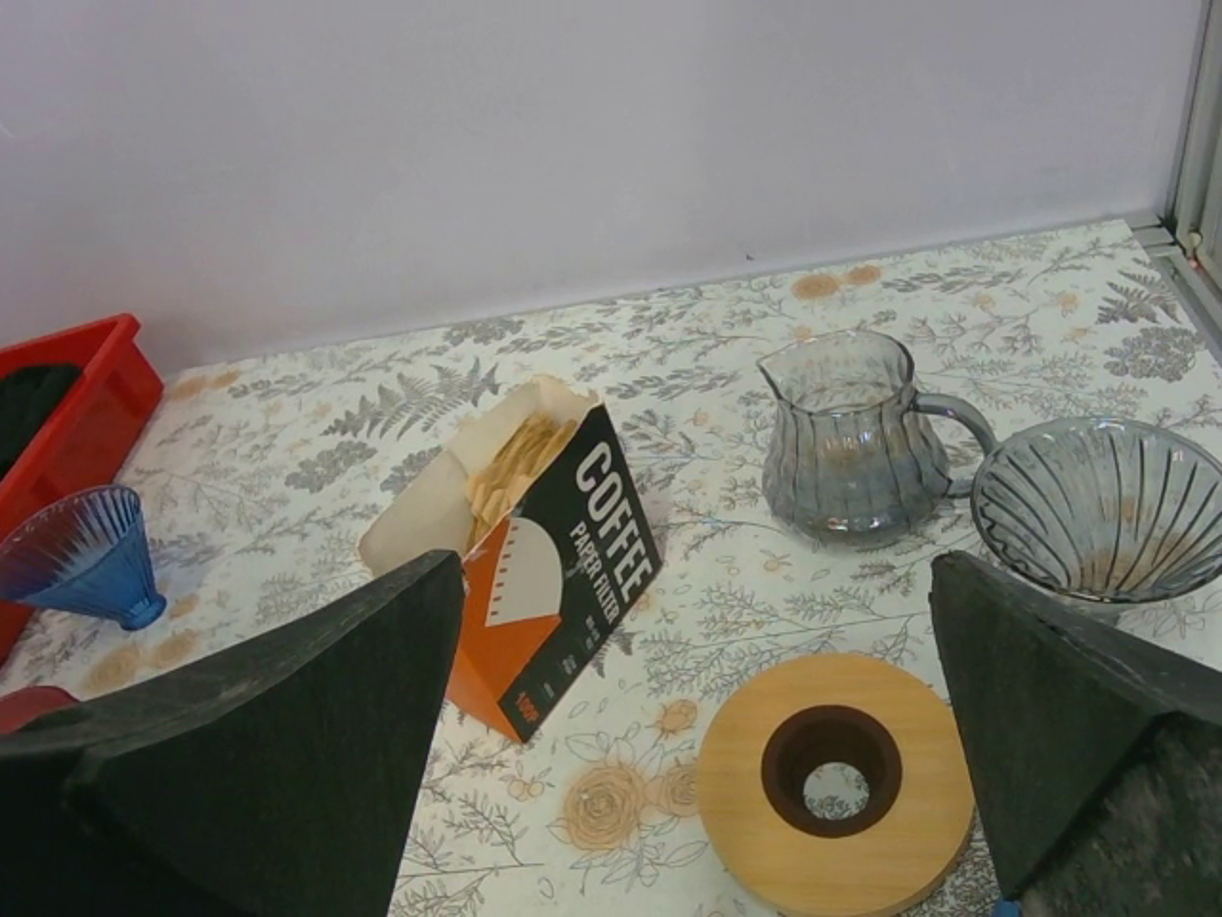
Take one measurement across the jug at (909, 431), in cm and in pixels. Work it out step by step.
Physical size: about 11.8 cm
Endpoints: (770, 439), (989, 428)
Size in pixels = sqrt((989 - 770)^2 + (439 - 428)^2) = 219 px
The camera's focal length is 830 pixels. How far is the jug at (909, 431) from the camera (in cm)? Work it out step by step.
Depth = focal length * physical size / size in pixels = 830 * 11.8 / 219 = 44.7 cm
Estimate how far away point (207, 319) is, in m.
0.816
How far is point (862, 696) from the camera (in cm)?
38.0
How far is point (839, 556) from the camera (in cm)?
47.5
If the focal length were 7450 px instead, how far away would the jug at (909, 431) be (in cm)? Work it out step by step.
Depth = focal length * physical size / size in pixels = 7450 * 11.8 / 219 = 401.4 cm
